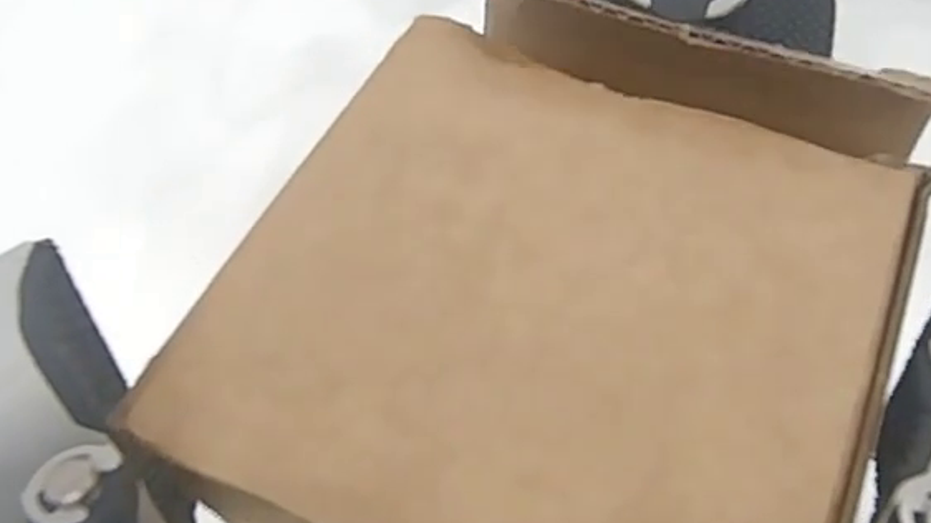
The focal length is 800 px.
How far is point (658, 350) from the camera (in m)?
0.099
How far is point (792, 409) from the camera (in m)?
0.096
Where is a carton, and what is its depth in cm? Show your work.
Position in the image: (572, 240)
Opposite edges: (226, 261), (871, 436)
Apparent size = sqrt((871 - 226)^2 + (436 - 261)^2) = 668 px
Physical size: about 8.5 cm
Distance = focal length * physical size / apparent size = 800 * 8.5 / 668 = 10.2 cm
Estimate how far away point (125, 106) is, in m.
0.232
